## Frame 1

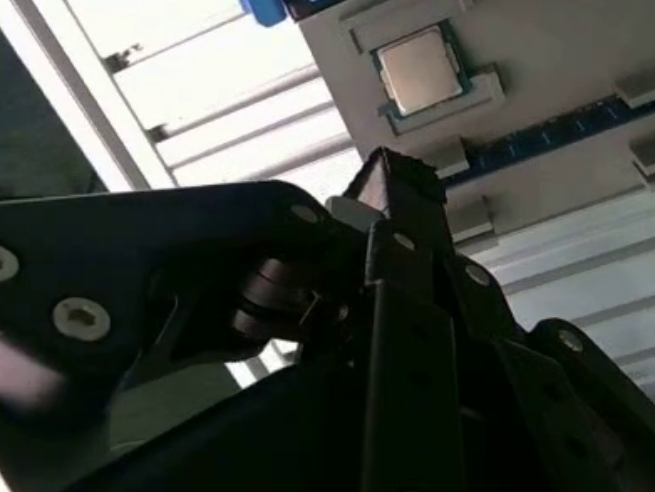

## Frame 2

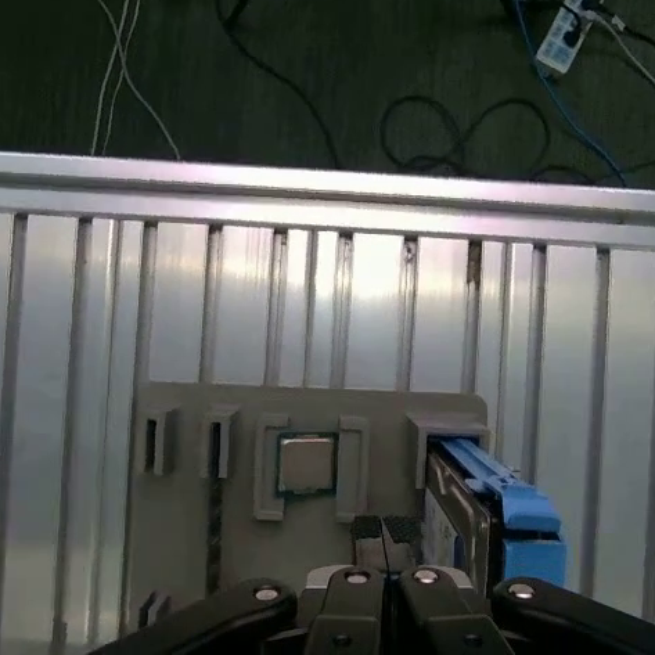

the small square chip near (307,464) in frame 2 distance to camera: 32 centimeters
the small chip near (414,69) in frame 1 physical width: 3 centimeters
